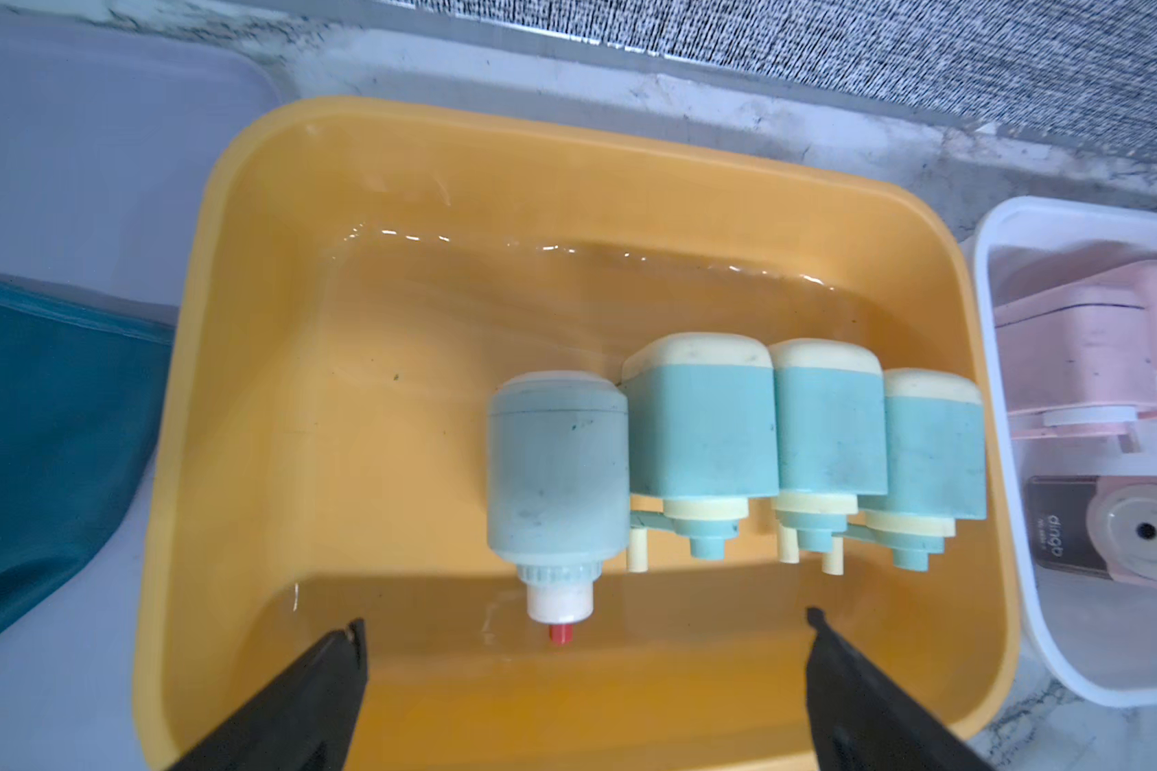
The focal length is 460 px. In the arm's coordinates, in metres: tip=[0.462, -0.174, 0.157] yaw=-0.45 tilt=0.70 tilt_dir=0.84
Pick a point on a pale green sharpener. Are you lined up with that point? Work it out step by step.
Pale green sharpener: at (556, 470)
Spot straight below the gripper: (529, 587)
Gap right in the image ≈ 0.007 m
Gap up in the image ≈ 0.037 m
Image right, in the arm's axes = (cos(yaw), sin(yaw)) = (cos(-0.45), sin(-0.45)) = (0.900, -0.435)
Image up, in the arm's axes = (-sin(yaw), cos(yaw)) = (0.435, 0.900)
Move = gap right × image right + gap up × image up = 0.007 × (0.900, -0.435) + 0.037 × (0.435, 0.900) = (0.022, 0.030) m
Goal = tip + move = (0.462, -0.174) + (0.022, 0.030) = (0.484, -0.144) m
Length of the move = √(0.022² + 0.030²) = 0.037 m
Lined up (within 0.02 m)? 0.037 ≥ 0.02, so no
